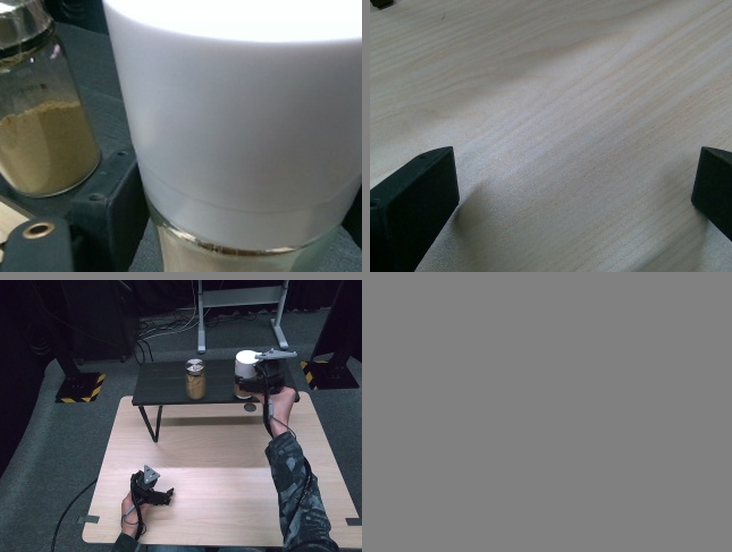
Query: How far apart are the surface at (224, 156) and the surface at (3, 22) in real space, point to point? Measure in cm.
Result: I'd say 15.0 cm.
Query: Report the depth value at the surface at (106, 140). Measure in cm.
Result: About 26.9 cm.
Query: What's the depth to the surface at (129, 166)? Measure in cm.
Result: Somewhere near 8.5 cm.
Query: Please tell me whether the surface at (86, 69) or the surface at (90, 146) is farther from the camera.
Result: The surface at (86, 69) is the more distant one.
